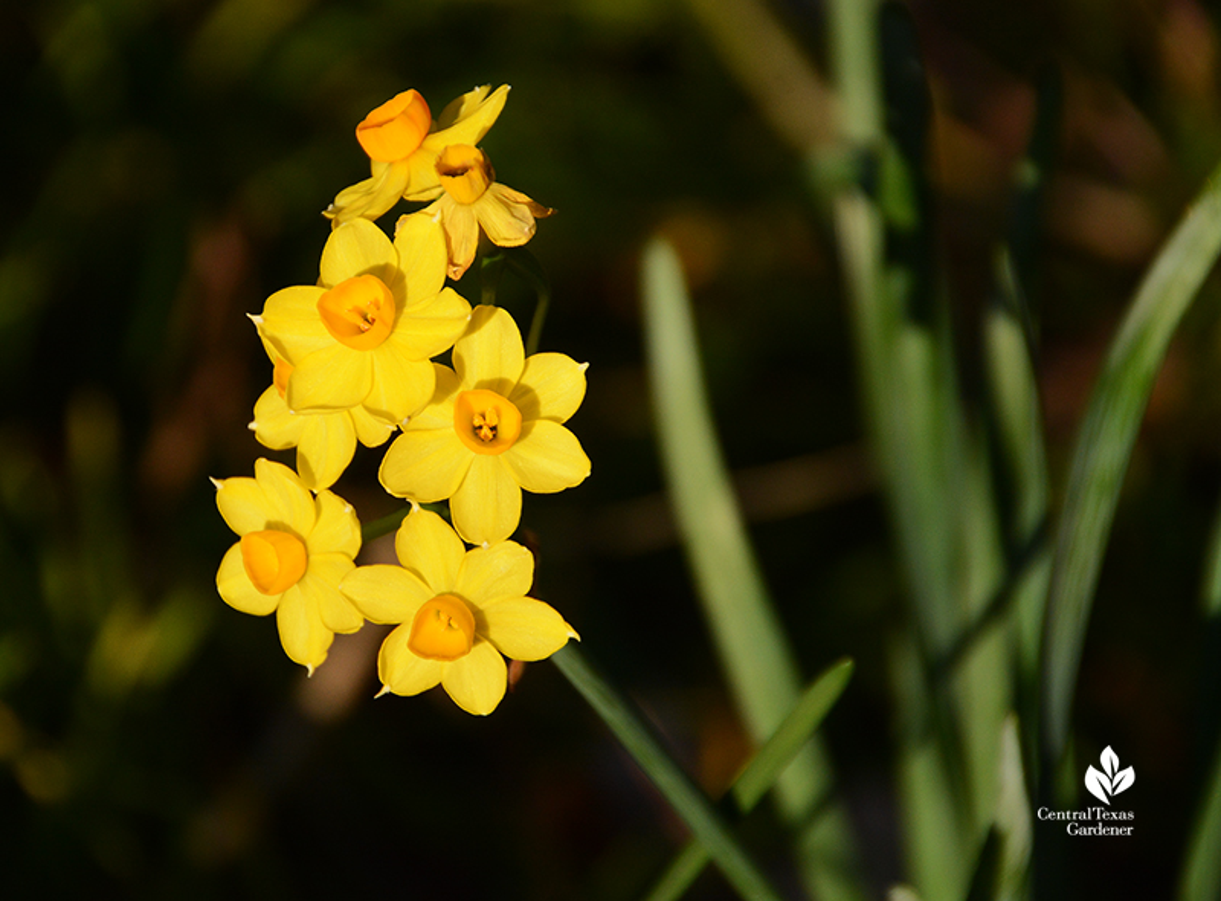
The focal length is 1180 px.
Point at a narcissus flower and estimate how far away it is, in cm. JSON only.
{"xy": [454, 614], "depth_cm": 19.2}
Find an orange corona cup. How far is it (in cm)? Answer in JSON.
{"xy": [396, 127], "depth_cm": 20.5}
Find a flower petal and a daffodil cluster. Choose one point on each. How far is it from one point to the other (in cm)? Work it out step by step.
Flower petal: at (525, 628), depth ~ 19.0 cm
Daffodil cluster: at (422, 420), depth ~ 19.7 cm
Gap in the image plane ~ 3.8 cm
Depth gap = 19.7 - 19.0 = 0.7 cm
Total distance = sqrt(gap in the image plane**2 + depth gap**2) = sqrt(3.8**2 + 0.7**2) = 3.9 cm
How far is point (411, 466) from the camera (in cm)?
19.2
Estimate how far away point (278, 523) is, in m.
0.206
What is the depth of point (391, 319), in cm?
19.4
